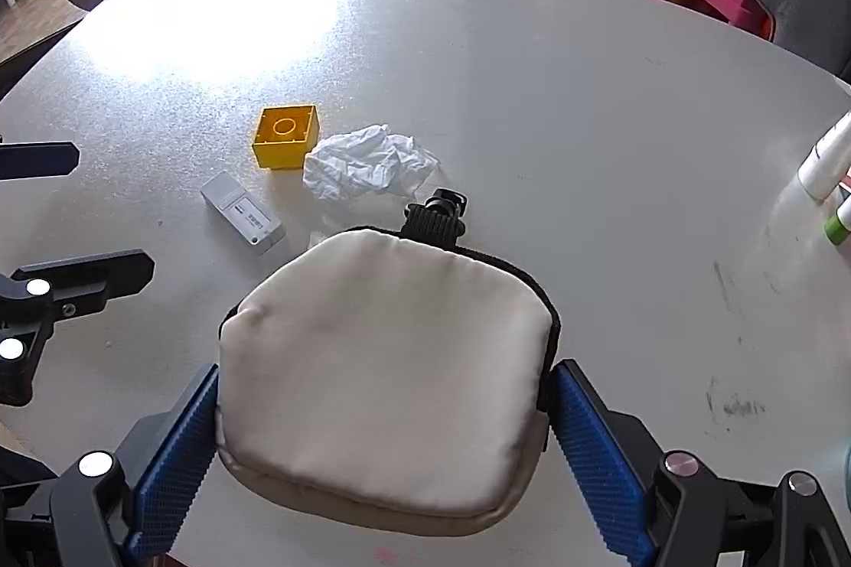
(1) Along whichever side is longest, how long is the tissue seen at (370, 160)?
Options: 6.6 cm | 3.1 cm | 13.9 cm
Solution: 6.6 cm
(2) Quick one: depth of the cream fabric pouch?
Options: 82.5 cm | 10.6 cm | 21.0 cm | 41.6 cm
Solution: 10.6 cm
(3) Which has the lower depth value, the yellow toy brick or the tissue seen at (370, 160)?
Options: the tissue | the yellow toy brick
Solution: the tissue
